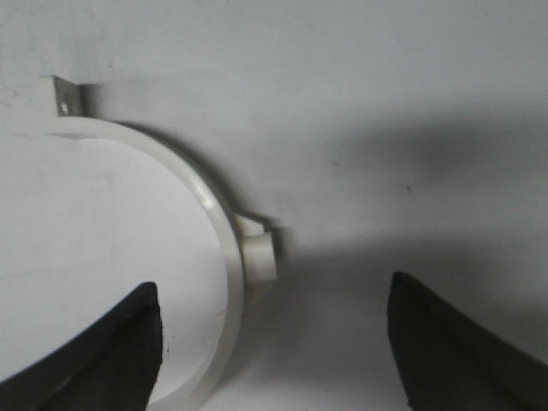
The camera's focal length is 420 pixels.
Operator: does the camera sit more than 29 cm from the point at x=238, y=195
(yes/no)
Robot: no
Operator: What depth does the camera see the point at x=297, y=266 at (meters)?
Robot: about 0.170 m
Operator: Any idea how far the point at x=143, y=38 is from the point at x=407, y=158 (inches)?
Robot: about 4.5 in
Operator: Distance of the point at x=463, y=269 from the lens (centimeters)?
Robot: about 16.9 cm
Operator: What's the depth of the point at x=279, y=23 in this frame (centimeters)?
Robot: about 16.9 cm
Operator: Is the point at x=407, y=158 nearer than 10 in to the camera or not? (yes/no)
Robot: yes
